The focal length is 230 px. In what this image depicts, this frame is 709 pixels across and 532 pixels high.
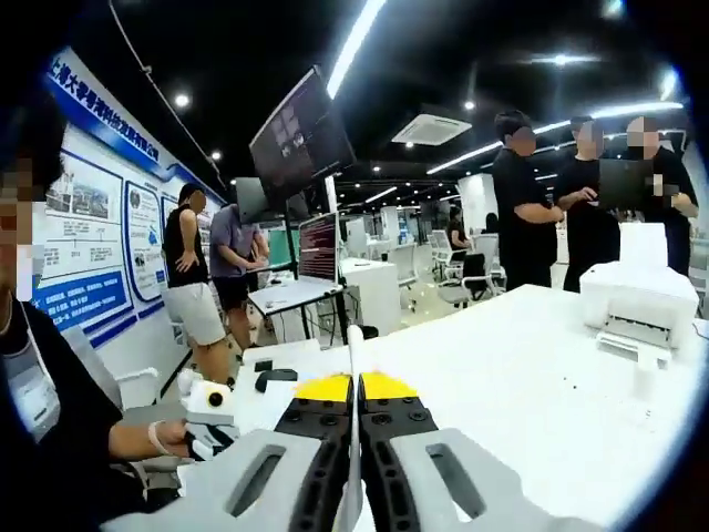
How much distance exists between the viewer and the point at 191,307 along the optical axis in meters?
1.24

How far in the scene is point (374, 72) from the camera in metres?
1.86

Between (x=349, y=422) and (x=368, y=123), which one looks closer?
(x=349, y=422)

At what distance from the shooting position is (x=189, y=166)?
8.682 feet

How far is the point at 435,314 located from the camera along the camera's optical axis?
269.3cm

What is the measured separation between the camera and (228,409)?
24.5 centimetres

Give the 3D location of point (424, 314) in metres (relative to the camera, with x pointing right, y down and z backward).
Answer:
(0.872, 0.555, -2.777)

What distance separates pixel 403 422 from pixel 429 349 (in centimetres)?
52.5

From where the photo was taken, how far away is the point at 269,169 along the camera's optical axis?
2.935 feet

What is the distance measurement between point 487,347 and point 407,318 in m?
2.31

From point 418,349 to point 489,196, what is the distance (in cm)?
601.6

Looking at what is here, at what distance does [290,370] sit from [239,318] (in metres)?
1.70

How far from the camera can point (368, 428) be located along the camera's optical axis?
2.53 inches

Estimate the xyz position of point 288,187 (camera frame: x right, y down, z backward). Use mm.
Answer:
(-260, -322, -857)

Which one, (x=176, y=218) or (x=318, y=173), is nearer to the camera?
(x=318, y=173)

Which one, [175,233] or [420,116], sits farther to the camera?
[420,116]

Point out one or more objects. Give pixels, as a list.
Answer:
- blue wall posters (105, 239)

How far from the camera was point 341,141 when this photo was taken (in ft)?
1.92
